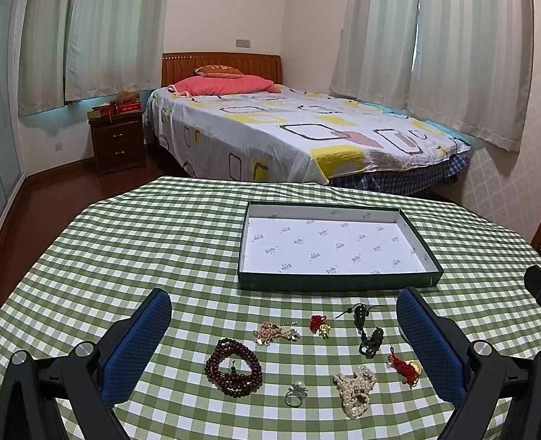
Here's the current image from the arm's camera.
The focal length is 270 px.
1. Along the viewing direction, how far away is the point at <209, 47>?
Approx. 228.6 centimeters
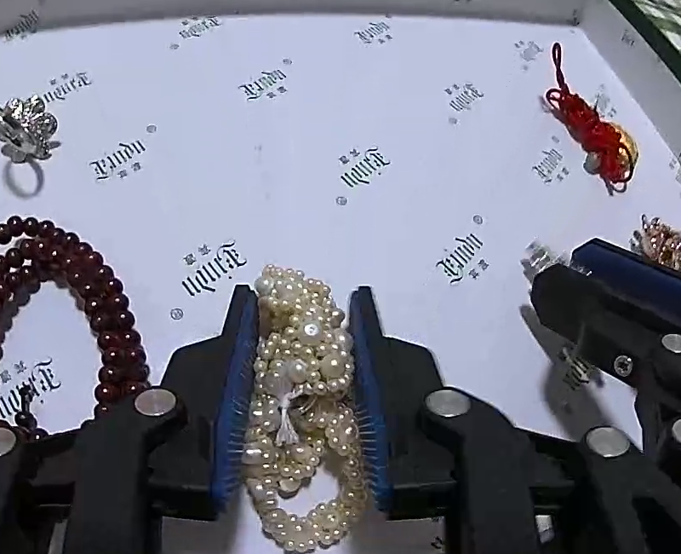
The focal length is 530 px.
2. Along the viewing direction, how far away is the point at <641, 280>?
Approx. 11.9 centimeters
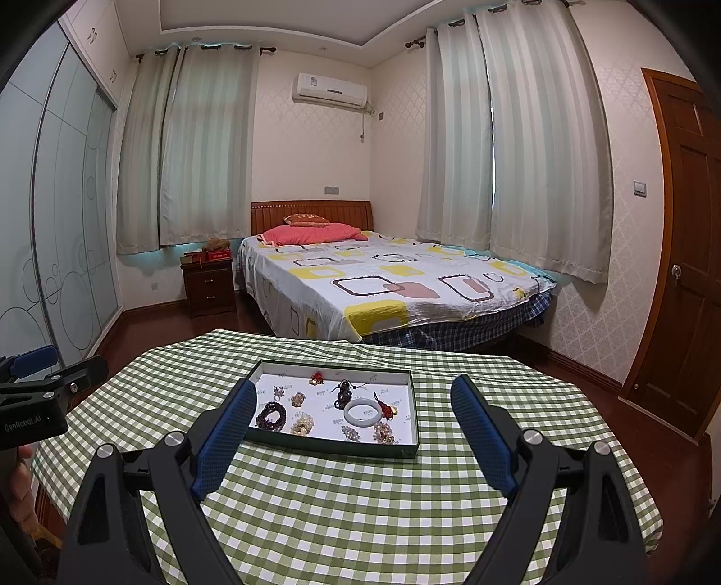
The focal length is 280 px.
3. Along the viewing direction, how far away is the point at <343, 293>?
Approx. 94.4 centimeters
